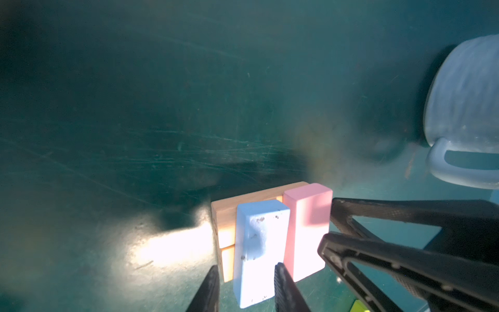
You're looking through the wrist camera. How would you move to aim straight at the pink block at pixel (307,199)? Use metres.
=> 0.039 m to the right, 0.024 m up
how far from the light-blue block at pixel (262,221) are the gripper tips right now
Use metres.
=> ~0.027 m
Tool tip moves 0.049 m along its heading. Still short of the pink block at pixel (307,199) afterwards?
=> No
